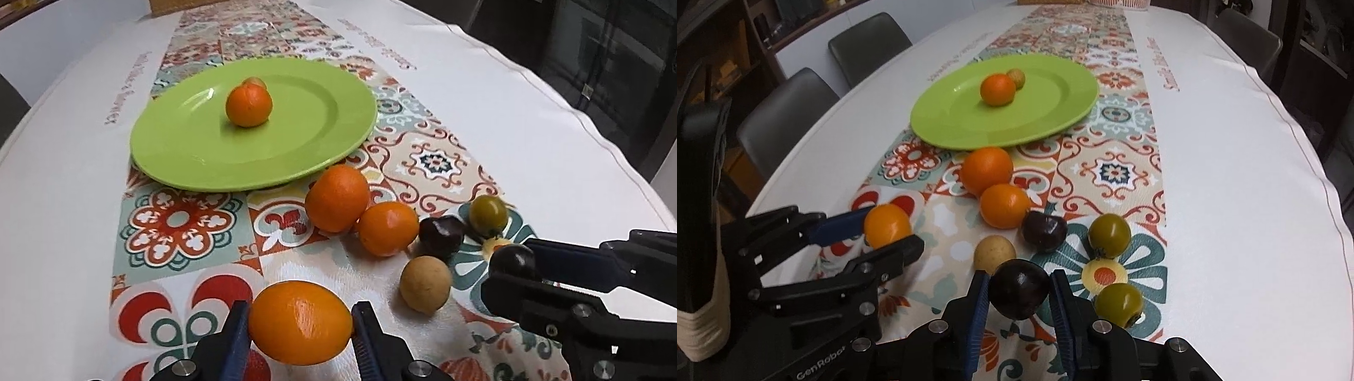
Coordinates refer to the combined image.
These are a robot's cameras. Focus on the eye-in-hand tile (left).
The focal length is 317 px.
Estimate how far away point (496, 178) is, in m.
0.221
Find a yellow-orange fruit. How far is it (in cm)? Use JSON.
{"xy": [300, 330], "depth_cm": 10.4}
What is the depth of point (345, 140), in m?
0.220
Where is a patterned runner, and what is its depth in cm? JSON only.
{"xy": [180, 218], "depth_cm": 20.7}
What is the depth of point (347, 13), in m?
0.555
